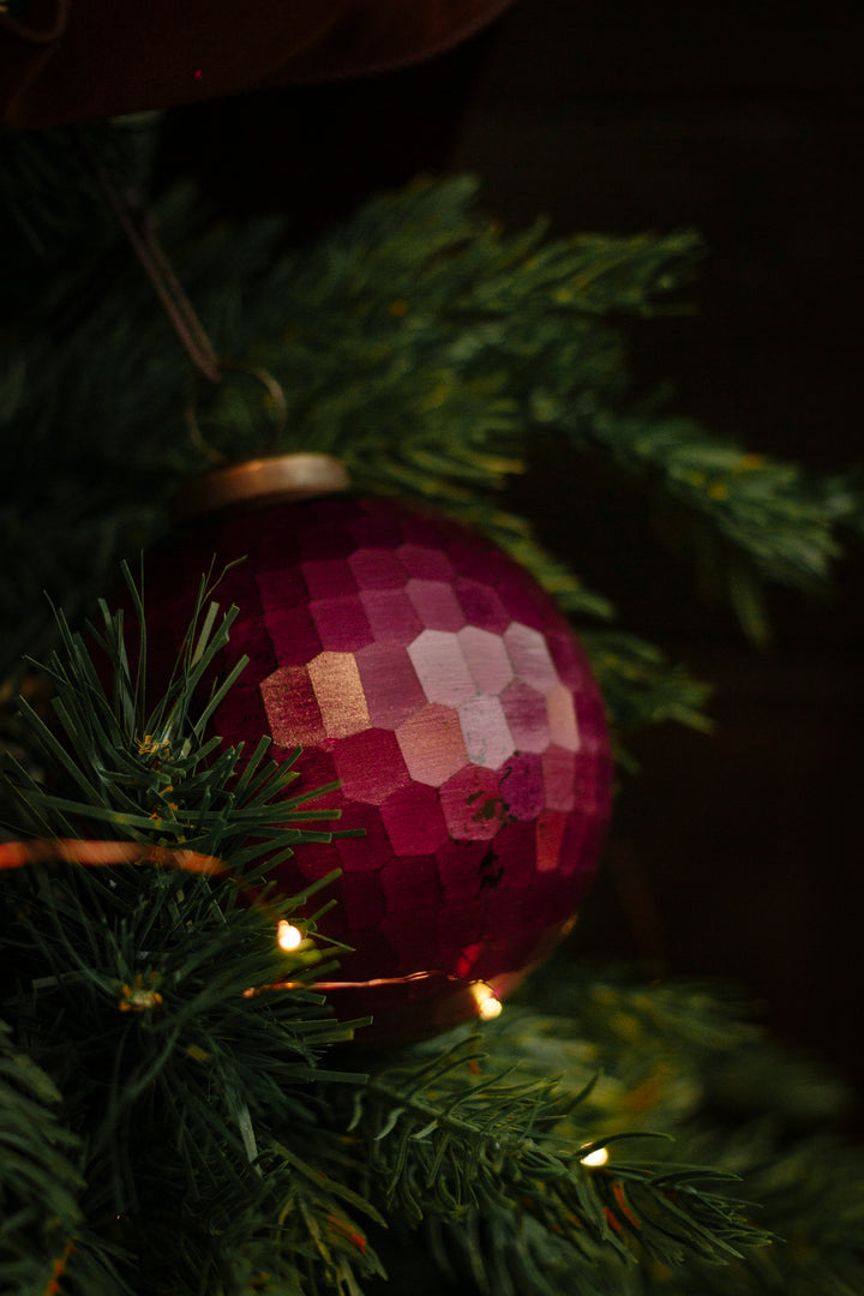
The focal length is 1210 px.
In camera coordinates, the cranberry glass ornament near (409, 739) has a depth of two hundred three millimetres.
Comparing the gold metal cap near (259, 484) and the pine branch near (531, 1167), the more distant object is the gold metal cap.
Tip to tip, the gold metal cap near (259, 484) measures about thirty-five millimetres.
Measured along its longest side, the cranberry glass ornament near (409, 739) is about ninety-two millimetres.
